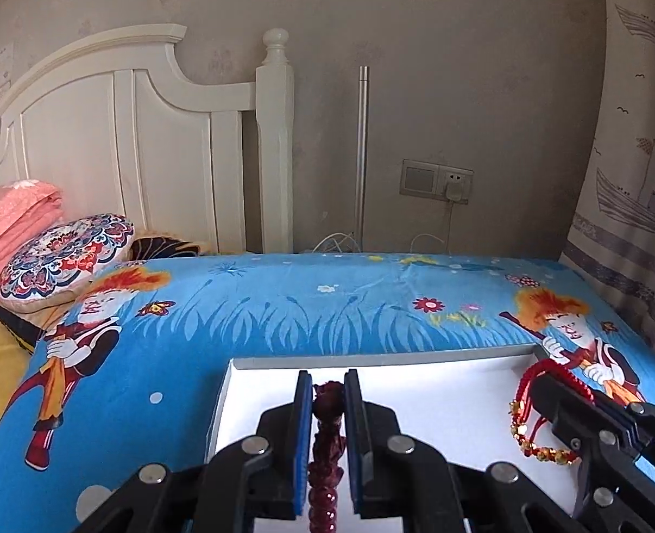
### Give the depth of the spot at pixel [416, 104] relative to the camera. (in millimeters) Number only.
699

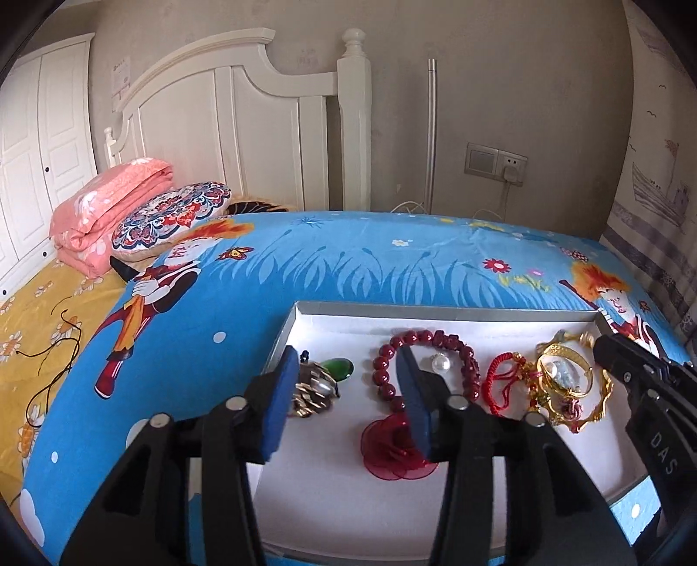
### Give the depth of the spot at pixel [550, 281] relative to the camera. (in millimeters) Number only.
270

